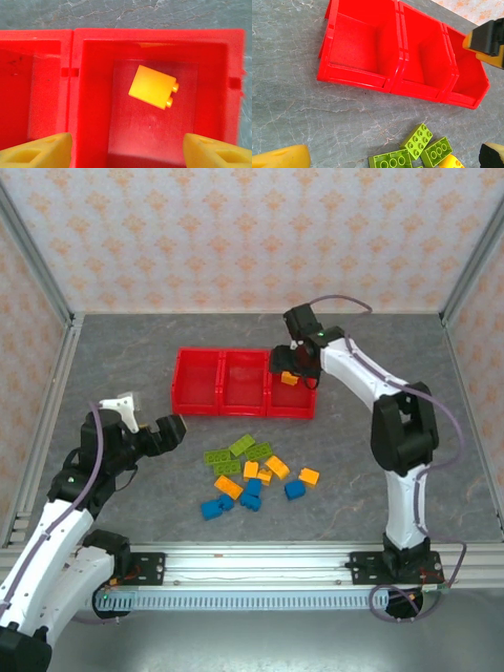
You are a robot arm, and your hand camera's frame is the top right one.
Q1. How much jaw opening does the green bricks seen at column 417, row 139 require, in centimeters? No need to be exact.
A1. Roughly 3 cm

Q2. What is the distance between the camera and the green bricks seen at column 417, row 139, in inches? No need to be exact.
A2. Roughly 12 in

